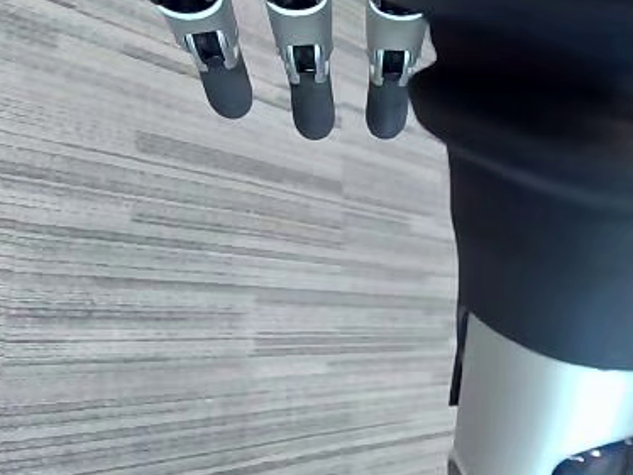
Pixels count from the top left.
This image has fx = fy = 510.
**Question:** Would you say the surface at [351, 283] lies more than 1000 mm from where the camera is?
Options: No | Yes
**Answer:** No

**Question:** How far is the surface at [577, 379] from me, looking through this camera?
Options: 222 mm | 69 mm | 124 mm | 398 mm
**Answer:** 69 mm

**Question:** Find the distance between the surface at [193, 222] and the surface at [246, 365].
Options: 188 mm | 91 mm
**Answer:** 188 mm

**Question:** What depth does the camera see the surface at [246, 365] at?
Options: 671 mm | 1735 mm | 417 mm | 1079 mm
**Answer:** 671 mm

